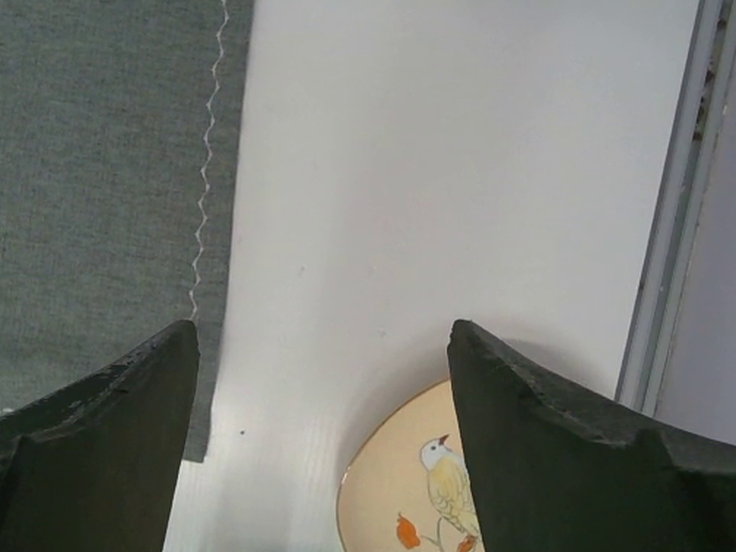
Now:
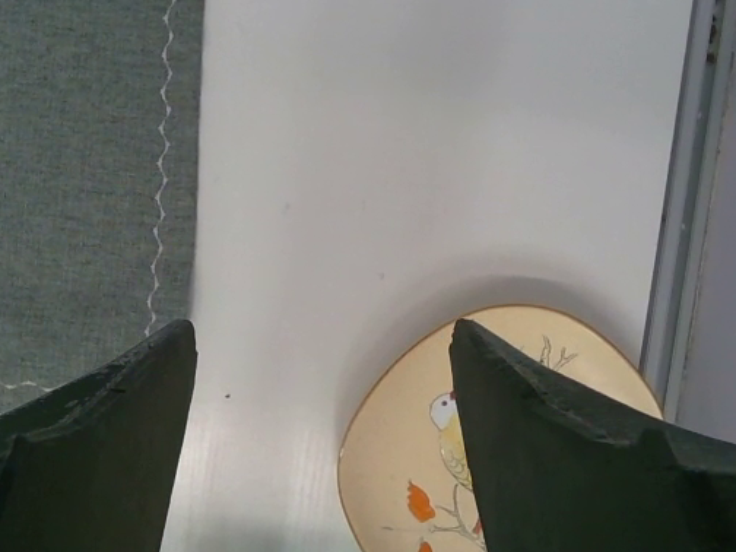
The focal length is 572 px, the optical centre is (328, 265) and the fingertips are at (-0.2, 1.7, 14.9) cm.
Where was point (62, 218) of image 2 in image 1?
[108, 277]
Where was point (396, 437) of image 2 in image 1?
[389, 476]
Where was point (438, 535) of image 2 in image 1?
out of view
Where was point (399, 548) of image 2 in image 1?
out of view
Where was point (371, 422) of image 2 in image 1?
[368, 463]
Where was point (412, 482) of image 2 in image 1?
[401, 515]
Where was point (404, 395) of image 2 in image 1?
[398, 440]
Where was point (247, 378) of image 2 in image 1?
[261, 418]
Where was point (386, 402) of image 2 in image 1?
[382, 447]
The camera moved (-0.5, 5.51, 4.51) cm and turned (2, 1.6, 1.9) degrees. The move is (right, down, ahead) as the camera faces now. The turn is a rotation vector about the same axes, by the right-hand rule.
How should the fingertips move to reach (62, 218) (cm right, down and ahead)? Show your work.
Same point in image 1: (108, 277)
Lens distortion: small
Without the rotation = (108, 277) rotated by (-2, -1.6, -1.9) degrees = (90, 305)
Disparity in y = 305 − 218 = 87 px
Pixels from centre = 305 − 265 = 40 px
Depth = (focal length × move down − pixels from centre × move ahead) ÷ disparity = (572 × 5.51 − 40 × 4.51) ÷ 87 = (3151.72 − 180.4) ÷ 87 = 2971.32 ÷ 87 = 34.2 cm
Right of the camera ≈ -16.0 cm
Down from the camera ≈ -2.9 cm
Offset = (right, down, depth) − fingertips = (-16.0, -2.9, 34.2) − (-0.2, 1.7, 14.9) = (-15.8, -4.6, 19.3) cm
Would the fingertips close on that exact spot? no
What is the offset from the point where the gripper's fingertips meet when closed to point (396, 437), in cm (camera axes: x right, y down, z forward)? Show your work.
Same point in image 1: (389, 476)
Lens distortion: small
Without the rotation = (389, 476) rotated by (-2, -1.6, -1.9) degrees = (381, 496)
Disparity in y = 496 − 437 = 59 px
Pixels from centre = 496 − 265 = 231 px
Depth = (focal length × move down − pixels from centre × move ahead) ÷ disparity = (572 × 5.51 − 231 × 4.51) ÷ 59 = (3151.72 − 1041.81) ÷ 59 = 2109.91 ÷ 59 = 35.8 cm
Right of the camera = (x − centre x) × depth ÷ focal length = (396 − 328) × 35.8 ÷ 572 = 4.3 cm
Down from the camera = (y − centre y) × depth ÷ focal length = (437 − 265) × 35.8 ÷ 572 = 10.8 cm
Offset = (right, down, depth) − fingertips = (4.3, 10.8, 35.8) − (-0.2, 1.7, 14.9) = (4.5, 9.1, 20.9) cm
Would the fingertips close on that exact spot? no
